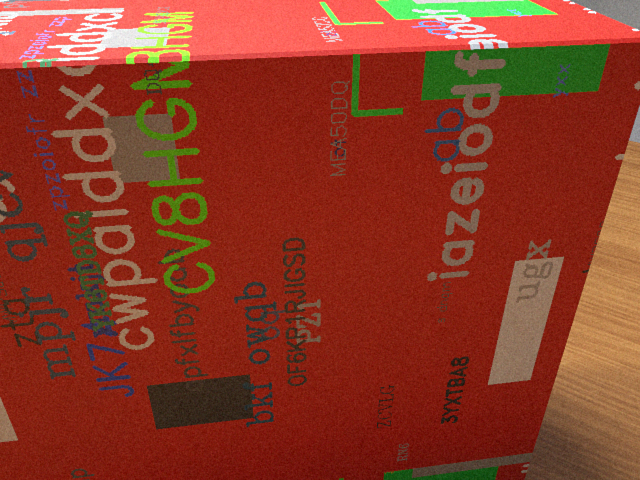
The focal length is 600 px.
The difference in camera distance, the point at column 550, row 197 minus the point at column 59, row 92, is 31 mm.
Between the point at column 75, row 149 and the point at column 38, row 452, the nearer to the camera turns out to be the point at column 75, row 149.
The distance separating the point at column 543, row 400 and the point at column 550, row 197 is roughly 76 mm.
